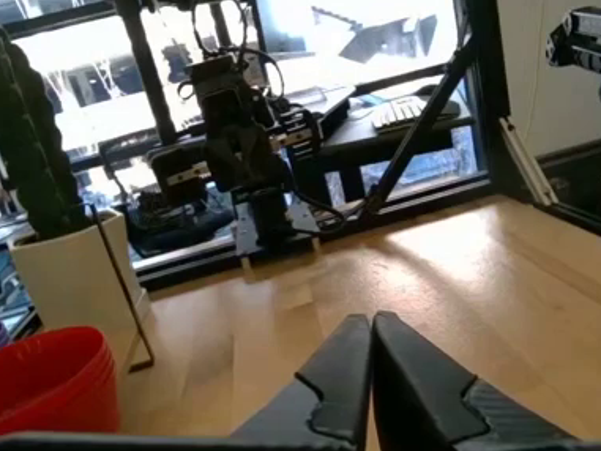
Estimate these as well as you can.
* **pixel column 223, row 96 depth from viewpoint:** 59.8 centimetres
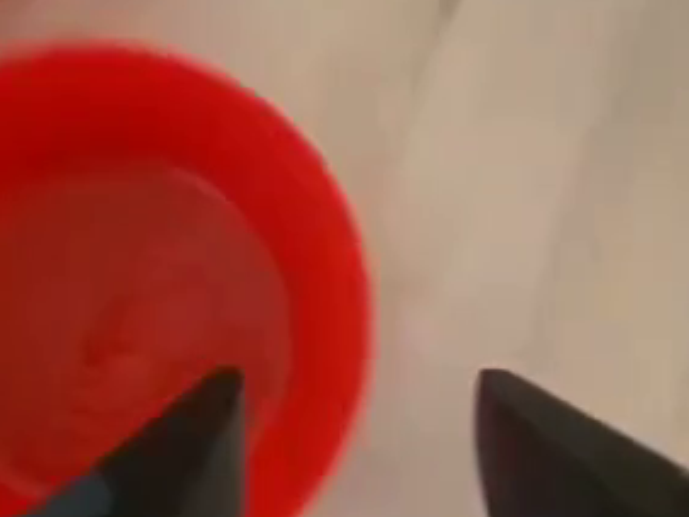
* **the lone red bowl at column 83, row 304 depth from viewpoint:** 22.4 centimetres
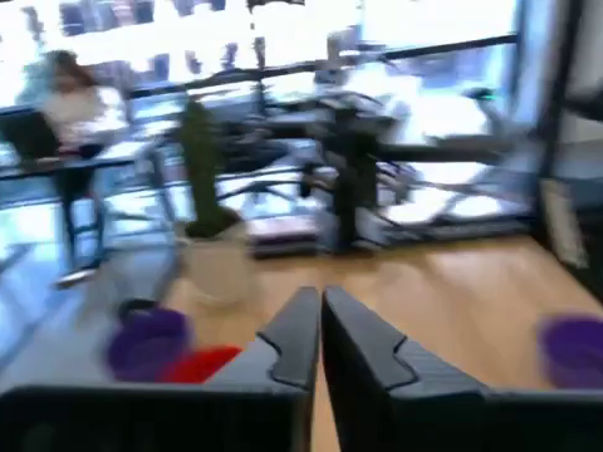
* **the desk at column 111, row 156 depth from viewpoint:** 196.9 centimetres
